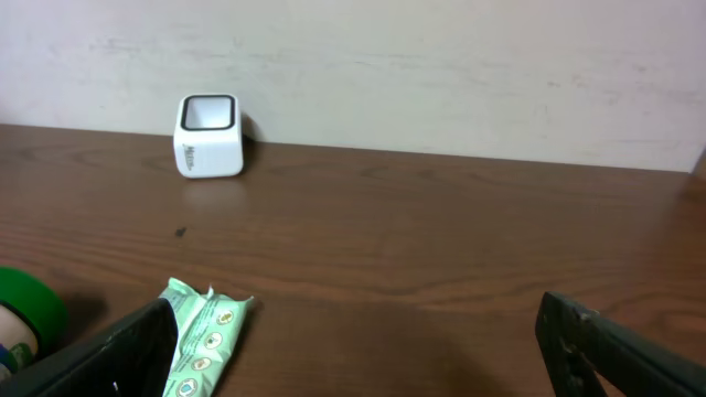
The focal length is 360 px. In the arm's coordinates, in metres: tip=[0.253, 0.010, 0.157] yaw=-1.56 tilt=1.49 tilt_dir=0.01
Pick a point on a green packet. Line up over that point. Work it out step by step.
Green packet: pixel (210, 314)
Where the gripper would land: below the image
Error right in the image ≈ -0.101 m
Error up in the image ≈ 0.125 m
Image right, in the arm's axes = (cos(yaw), sin(yaw)) = (cos(-1.56), sin(-1.56)) = (0.011, -1.000)
Image up, in the arm's axes = (-sin(yaw), cos(yaw)) = (1.000, 0.011)
Move = error right × image right + error up × image up = -0.101 × (0.011, -1.000) + 0.125 × (1.000, 0.011) = (0.124, 0.102) m
New position = tip + move = (0.253, 0.010) + (0.124, 0.102) = (0.377, 0.112) m
Distance to move = √(0.124² + 0.102²) = 0.161 m
Lined up before the move (within 0.02 m)? 0.161 ≥ 0.02, so no
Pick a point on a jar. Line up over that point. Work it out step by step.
Jar: pixel (33, 309)
Where the gripper would land: below the image
Error right in the image ≈ -0.210 m
Error up in the image ≈ 0.104 m
Image right, in the arm's axes = (cos(yaw), sin(yaw)) = (cos(-1.56), sin(-1.56)) = (0.011, -1.000)
Image up, in the arm's axes = (-sin(yaw), cos(yaw)) = (1.000, 0.011)
Move = error right × image right + error up × image up = -0.210 × (0.011, -1.000) + 0.104 × (1.000, 0.011) = (0.102, 0.211) m
New position = tip + move = (0.253, 0.010) + (0.102, 0.211) = (0.355, 0.221) m
Distance to move = √(0.102² + 0.211²) = 0.234 m
Lined up before the move (within 0.02 m)? 0.234 ≥ 0.02, so no
